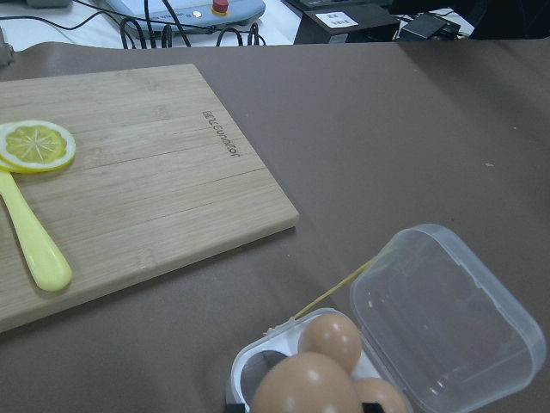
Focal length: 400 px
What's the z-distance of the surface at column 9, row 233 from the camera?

285 millimetres

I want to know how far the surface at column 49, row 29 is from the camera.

645 millimetres

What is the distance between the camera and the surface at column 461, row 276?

237 millimetres

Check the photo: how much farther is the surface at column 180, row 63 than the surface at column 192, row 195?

147 millimetres

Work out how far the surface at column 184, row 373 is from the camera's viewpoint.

275 millimetres

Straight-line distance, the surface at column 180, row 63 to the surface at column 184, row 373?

374 millimetres

